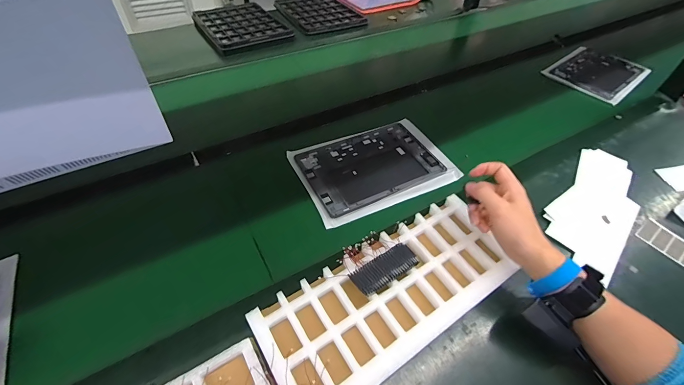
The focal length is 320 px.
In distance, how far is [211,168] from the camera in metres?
0.61

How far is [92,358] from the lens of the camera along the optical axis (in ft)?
1.29

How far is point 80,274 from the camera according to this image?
1.523 ft

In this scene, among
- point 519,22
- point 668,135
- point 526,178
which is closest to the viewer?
point 526,178

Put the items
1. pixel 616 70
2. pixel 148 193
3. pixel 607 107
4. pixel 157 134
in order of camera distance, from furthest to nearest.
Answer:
pixel 616 70 → pixel 607 107 → pixel 148 193 → pixel 157 134

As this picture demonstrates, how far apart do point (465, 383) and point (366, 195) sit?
1.024ft

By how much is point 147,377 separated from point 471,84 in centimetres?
100.0

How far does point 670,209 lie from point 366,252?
55.9 centimetres

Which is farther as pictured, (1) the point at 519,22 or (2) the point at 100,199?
(1) the point at 519,22

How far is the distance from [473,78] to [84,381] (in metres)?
1.06

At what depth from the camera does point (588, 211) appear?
1.869 feet

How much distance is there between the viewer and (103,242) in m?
0.50

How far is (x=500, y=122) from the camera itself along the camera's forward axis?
0.94 m

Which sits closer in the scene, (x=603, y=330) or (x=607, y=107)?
(x=603, y=330)

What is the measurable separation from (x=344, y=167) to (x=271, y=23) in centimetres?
65.9

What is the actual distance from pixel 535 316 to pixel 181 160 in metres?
0.62

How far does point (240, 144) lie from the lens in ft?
2.12

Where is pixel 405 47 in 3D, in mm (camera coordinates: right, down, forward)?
(224, -511, 1132)

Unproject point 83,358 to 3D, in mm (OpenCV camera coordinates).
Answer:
(-317, 203, 393)

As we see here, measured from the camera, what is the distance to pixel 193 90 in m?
0.76

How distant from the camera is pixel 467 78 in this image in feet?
3.13

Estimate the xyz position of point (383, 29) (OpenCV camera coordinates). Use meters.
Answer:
(0.141, -0.549, 1.079)

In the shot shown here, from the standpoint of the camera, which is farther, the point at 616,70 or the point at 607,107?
the point at 616,70
